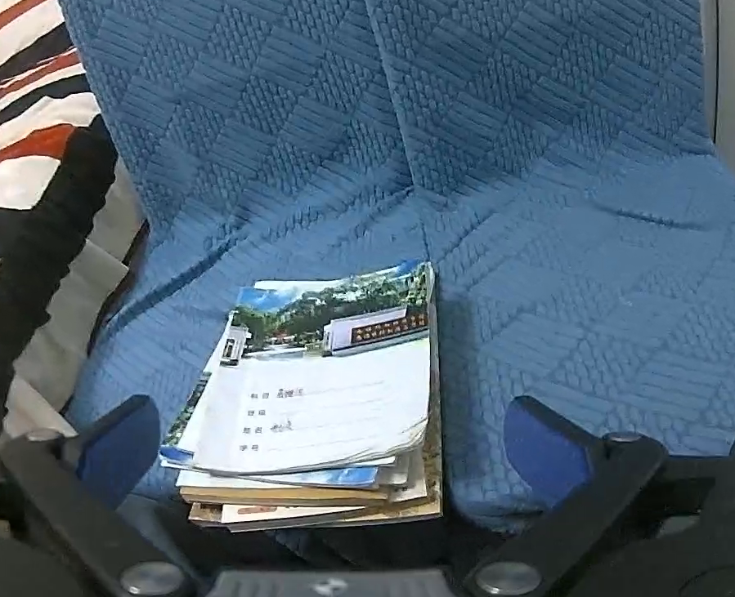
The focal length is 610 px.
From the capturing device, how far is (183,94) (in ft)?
2.02

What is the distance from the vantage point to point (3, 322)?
48.6cm

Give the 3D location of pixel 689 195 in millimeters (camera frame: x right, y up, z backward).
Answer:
(324, 99, -542)

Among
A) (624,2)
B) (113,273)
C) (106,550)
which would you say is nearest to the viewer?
(106,550)

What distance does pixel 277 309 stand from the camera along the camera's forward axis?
0.51m

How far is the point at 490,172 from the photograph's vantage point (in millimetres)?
623

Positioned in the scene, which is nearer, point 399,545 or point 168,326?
point 399,545

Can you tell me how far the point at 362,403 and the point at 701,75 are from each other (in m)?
0.48

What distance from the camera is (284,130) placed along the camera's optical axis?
641 mm

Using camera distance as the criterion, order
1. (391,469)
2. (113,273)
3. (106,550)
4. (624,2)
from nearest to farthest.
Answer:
(106,550) < (391,469) < (624,2) < (113,273)

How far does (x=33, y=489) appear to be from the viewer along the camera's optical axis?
0.07 meters

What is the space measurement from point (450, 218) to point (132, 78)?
380 mm

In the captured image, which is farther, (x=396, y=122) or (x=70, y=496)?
(x=396, y=122)

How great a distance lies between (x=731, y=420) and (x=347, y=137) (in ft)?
1.54

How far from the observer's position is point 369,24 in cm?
55.3

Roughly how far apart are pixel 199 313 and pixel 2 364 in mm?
211

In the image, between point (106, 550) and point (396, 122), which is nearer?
point (106, 550)

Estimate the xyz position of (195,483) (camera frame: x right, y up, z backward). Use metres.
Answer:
(-0.120, -0.133, -0.404)

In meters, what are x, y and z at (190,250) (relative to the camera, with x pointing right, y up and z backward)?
(-0.208, 0.056, -0.690)

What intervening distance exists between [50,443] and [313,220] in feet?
1.95

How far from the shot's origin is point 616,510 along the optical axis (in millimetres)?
70

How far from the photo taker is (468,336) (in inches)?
19.48

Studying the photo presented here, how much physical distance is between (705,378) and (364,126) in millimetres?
421
